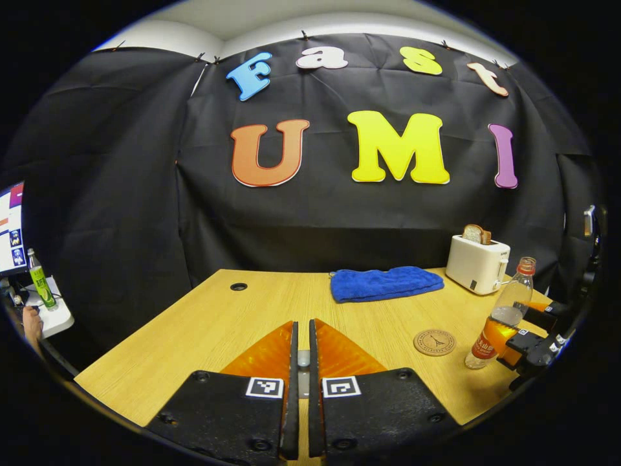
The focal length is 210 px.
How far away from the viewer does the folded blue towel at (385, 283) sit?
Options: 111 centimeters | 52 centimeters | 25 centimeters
52 centimeters
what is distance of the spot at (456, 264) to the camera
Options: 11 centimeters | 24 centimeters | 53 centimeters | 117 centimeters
53 centimeters
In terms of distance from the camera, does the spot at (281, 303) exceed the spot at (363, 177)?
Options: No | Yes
No
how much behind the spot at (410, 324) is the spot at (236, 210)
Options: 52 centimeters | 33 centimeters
33 centimeters
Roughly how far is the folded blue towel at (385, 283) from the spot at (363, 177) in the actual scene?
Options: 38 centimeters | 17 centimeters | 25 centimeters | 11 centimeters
38 centimeters
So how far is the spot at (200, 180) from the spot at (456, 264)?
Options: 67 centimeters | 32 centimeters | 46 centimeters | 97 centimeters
97 centimeters
